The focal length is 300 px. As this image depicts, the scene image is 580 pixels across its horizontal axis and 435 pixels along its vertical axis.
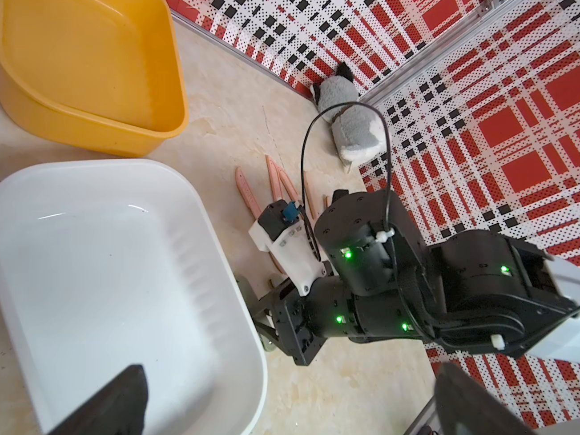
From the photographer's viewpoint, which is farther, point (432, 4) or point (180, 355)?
point (432, 4)

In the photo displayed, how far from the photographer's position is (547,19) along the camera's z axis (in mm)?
660

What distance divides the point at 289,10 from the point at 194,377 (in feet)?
2.11

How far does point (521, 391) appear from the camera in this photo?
65.8cm

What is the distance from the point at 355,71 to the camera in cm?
82.1

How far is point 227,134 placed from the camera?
48.6 centimetres

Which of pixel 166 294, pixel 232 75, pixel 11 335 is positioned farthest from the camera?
pixel 232 75

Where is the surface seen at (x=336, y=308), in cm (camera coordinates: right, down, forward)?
(4.4, 8.0, 28.7)

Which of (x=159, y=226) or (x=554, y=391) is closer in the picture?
(x=159, y=226)

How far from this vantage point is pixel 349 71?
776mm

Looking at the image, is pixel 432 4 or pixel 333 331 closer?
pixel 333 331

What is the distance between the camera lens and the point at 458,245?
0.836ft

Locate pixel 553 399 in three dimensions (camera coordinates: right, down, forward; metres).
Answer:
(0.540, 0.350, 0.624)

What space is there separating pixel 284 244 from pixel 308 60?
0.58 metres

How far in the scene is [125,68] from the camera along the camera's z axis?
380 mm

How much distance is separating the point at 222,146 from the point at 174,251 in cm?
19.6

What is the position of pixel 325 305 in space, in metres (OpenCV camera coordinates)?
(0.035, 0.080, 0.294)

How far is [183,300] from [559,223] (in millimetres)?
748

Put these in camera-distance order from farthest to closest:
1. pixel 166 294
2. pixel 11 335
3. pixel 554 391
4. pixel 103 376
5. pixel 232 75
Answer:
pixel 554 391 > pixel 232 75 > pixel 166 294 > pixel 103 376 > pixel 11 335

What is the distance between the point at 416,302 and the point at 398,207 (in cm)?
6.9

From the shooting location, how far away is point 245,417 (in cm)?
26.7

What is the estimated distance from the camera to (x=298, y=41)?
68.8 centimetres

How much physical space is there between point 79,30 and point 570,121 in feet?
2.91
